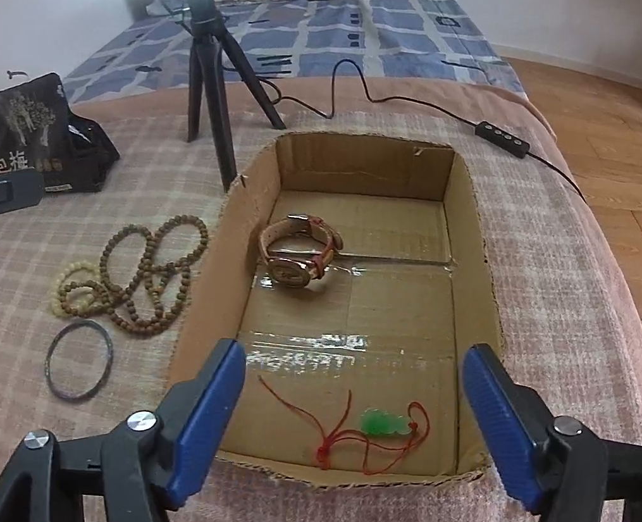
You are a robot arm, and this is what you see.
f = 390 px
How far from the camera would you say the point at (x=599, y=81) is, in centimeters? 131.8 centimeters
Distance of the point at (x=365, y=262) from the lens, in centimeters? 30.7 centimeters
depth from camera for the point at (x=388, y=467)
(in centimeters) 20.5 centimeters
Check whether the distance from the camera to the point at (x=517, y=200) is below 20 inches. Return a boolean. true
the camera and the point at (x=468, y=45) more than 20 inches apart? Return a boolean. true
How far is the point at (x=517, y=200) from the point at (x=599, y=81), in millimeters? 1646 millimeters
